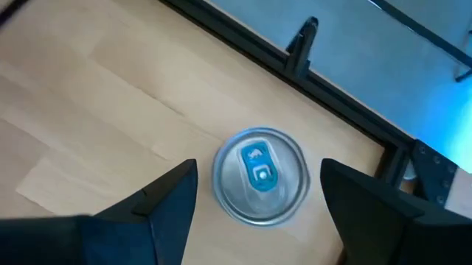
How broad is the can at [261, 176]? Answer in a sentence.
It measures about 0.107 meters.
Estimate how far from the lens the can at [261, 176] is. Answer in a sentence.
That's 0.257 meters.
